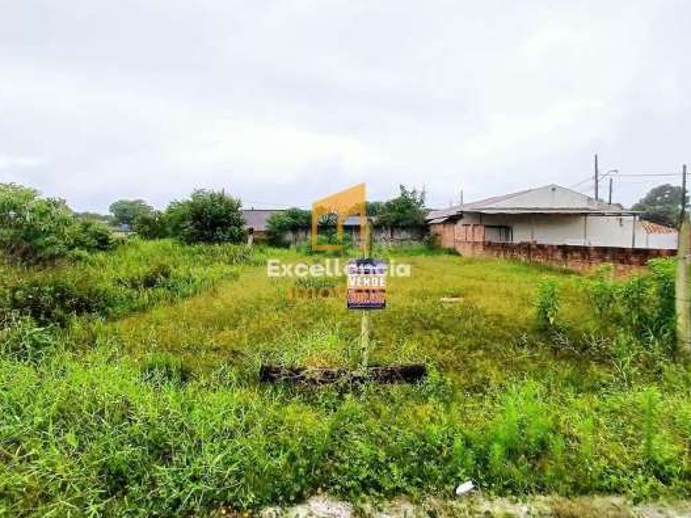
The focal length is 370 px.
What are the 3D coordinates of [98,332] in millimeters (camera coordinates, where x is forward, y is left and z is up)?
(3883, 2613, -777)

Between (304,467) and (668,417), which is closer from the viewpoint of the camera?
(304,467)

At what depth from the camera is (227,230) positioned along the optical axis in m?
14.2

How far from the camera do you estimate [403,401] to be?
2646mm

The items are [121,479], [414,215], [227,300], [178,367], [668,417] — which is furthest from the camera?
[414,215]

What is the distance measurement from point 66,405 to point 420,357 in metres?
2.62

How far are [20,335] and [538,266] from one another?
382 inches

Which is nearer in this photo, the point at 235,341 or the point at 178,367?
the point at 178,367

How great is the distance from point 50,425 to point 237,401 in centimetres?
101

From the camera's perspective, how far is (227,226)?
46.6ft

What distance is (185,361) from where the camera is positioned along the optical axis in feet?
10.6

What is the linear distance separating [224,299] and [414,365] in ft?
11.5

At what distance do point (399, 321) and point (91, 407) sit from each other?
3.10m

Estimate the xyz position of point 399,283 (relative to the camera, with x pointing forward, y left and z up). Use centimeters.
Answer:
(691, -99, -46)

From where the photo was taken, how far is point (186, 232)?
1358 centimetres

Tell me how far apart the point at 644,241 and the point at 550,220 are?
4381 mm

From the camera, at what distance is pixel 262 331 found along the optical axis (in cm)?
414

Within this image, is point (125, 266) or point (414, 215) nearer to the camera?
point (125, 266)

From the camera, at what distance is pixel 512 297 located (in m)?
5.57

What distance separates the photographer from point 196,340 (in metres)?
3.80

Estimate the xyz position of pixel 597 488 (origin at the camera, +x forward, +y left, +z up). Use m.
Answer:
(1.86, -1.22, -1.11)

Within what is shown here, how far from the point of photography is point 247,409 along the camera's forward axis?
96.1 inches

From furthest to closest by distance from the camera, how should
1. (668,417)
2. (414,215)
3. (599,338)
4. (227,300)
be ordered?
(414,215) → (227,300) → (599,338) → (668,417)
